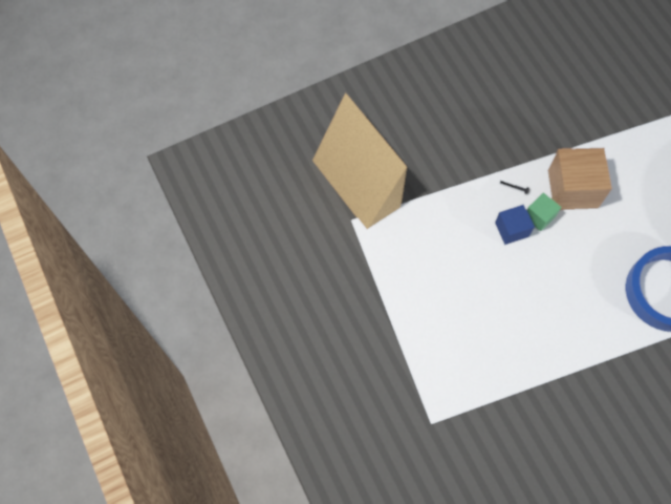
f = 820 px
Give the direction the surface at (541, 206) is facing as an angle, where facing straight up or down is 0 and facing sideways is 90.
around 0 deg
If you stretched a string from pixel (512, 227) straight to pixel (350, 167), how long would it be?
around 193 mm
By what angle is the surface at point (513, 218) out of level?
around 0 deg
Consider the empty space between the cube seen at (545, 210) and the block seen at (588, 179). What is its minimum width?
around 4 mm
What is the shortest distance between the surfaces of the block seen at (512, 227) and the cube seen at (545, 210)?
around 4 mm
